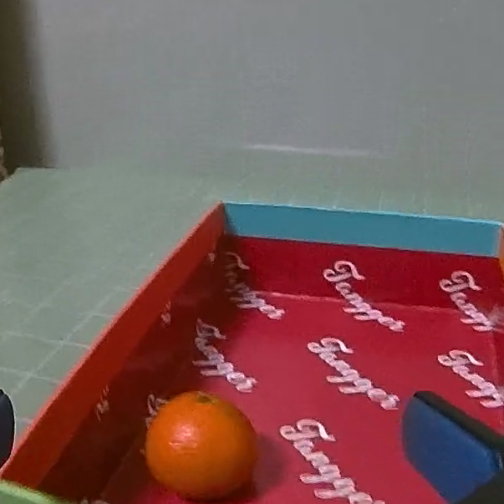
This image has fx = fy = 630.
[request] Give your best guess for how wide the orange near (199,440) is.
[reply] Around 4.1 centimetres.
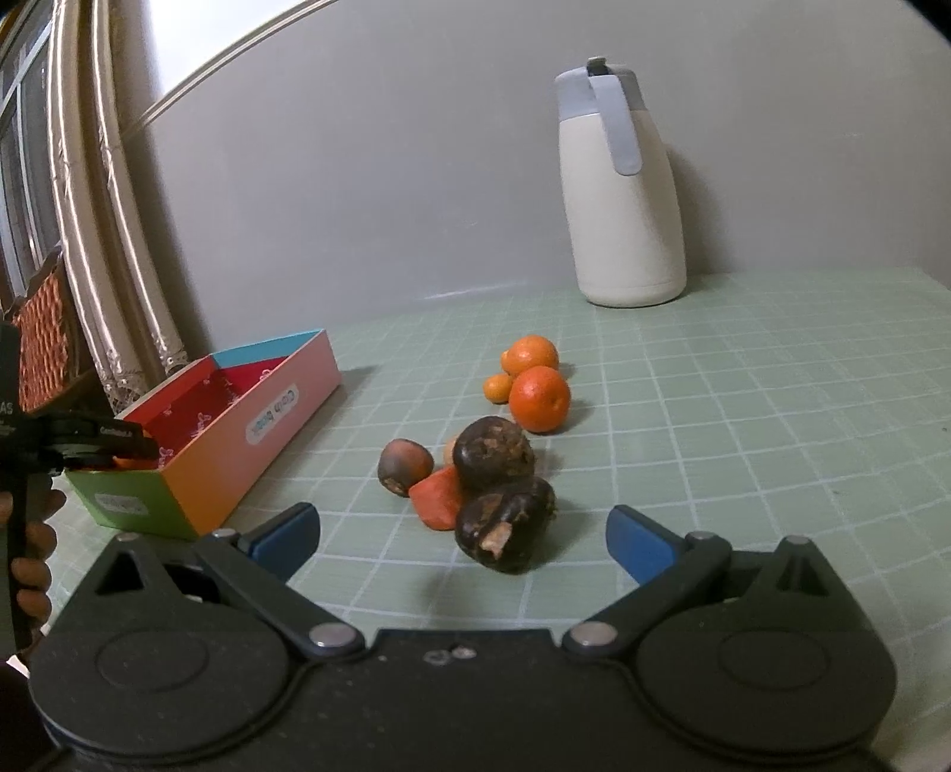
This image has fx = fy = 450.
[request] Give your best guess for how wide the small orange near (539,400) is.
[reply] Around 3.7 centimetres.
